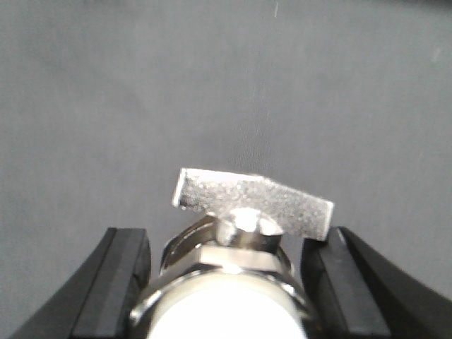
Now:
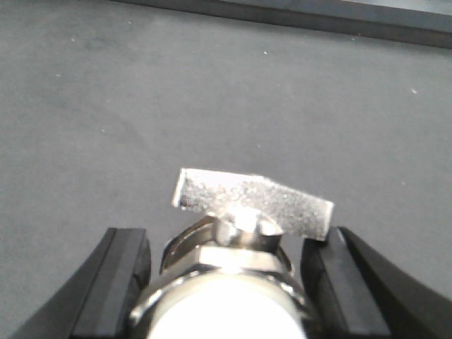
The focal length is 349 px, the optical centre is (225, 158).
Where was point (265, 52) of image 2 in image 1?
[276, 8]
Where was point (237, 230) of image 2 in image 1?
moved
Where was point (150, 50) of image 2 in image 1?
[151, 4]
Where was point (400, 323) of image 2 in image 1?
on the gripper
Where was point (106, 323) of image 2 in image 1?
on the gripper
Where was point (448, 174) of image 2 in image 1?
out of view
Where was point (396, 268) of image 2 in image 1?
on the gripper
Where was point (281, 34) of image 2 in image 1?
out of view
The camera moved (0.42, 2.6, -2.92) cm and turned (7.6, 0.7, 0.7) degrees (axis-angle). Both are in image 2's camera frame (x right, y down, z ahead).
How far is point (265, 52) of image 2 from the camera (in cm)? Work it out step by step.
In image 1: (276, 8)
Lens distortion: small
With the camera's turn undone = (276, 8) rotated by (-7.6, -0.7, -0.7) degrees = (268, 60)
Disparity in y = 60 - 52 = 8 px, too small to triangulate
Depth by eye ~ 79.1 cm
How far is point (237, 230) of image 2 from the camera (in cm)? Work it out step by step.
In image 1: it moved, so can't triangulate
Depth by eye ~ 9.7 cm
